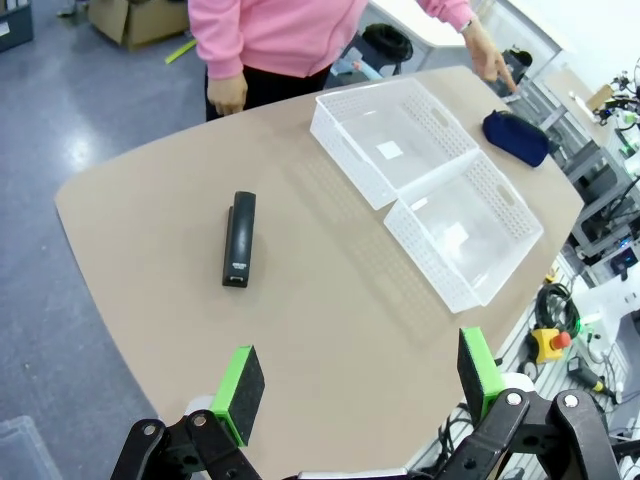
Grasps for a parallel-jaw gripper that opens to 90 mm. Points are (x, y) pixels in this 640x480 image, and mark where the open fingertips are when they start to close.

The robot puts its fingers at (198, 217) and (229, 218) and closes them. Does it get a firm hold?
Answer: No

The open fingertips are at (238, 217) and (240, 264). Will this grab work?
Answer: No

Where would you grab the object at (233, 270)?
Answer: [[219, 238], [257, 243]]

